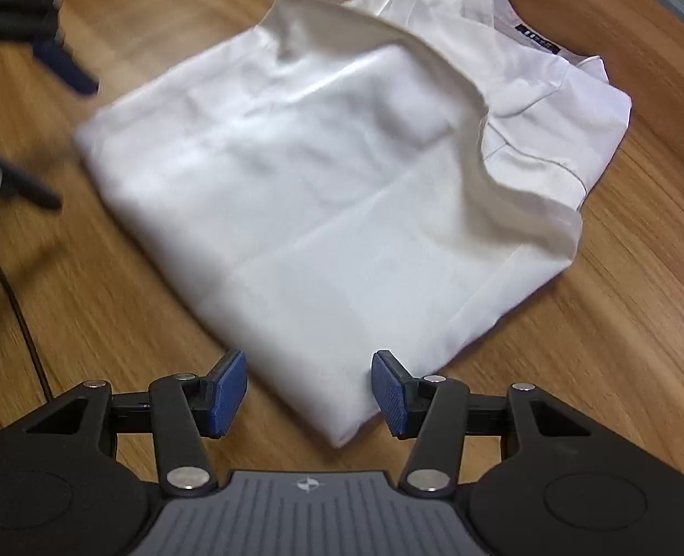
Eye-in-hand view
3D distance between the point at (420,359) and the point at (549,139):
20.6 cm
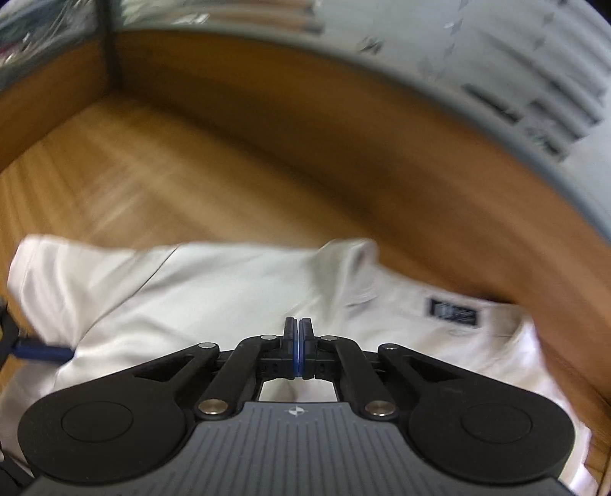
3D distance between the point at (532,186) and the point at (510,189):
1.8 cm
